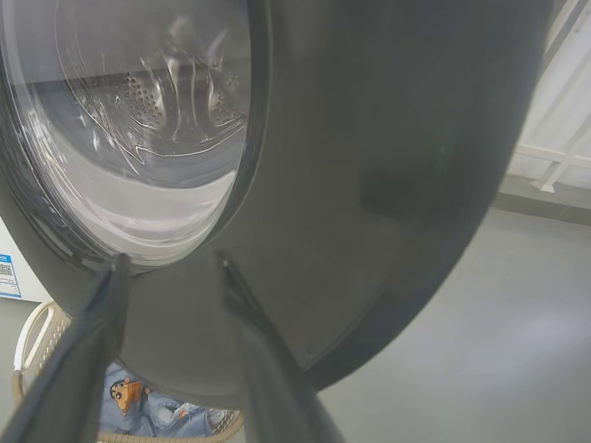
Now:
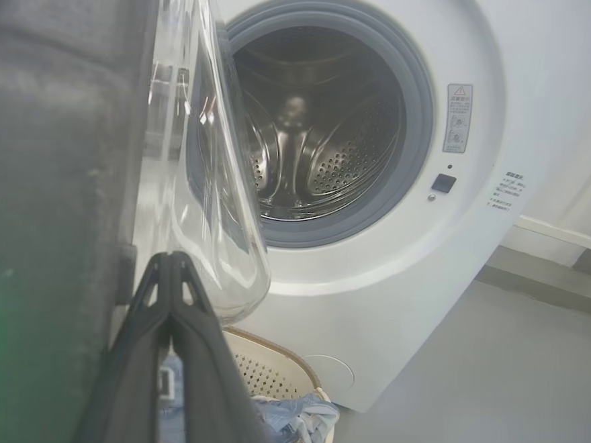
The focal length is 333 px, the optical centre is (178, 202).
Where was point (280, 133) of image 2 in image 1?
[169, 62]
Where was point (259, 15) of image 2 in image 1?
out of view
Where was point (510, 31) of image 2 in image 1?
out of view
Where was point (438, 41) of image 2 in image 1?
out of view
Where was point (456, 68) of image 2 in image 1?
out of view
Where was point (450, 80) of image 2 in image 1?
out of view
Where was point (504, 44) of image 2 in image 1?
out of view
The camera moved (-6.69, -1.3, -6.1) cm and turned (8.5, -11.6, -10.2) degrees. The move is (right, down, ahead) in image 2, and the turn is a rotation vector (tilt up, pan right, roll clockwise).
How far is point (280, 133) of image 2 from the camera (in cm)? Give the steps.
Match in image 1: (169, 62)
Lens distortion: small
With the camera's turn undone = (169, 62) rotated by (-8.5, 11.6, 10.2) degrees = (256, 121)
Shift in x = 256 − 280 = -24 px
Pixels from centre = 256 − 178 = 78 px
Depth = (focal length × move right − pixels from centre × move ahead) ÷ shift = (333 × (-6.69) − 78 × (-6.1)) ÷ (-24) = (-2227.77 − (-475.8)) ÷ (-24) = -1751.97 ÷ (-24) = 73.0 cm
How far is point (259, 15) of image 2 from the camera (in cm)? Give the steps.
Match in image 1: out of view, so can't triangulate
Depth by eye ≈ 38.9 cm
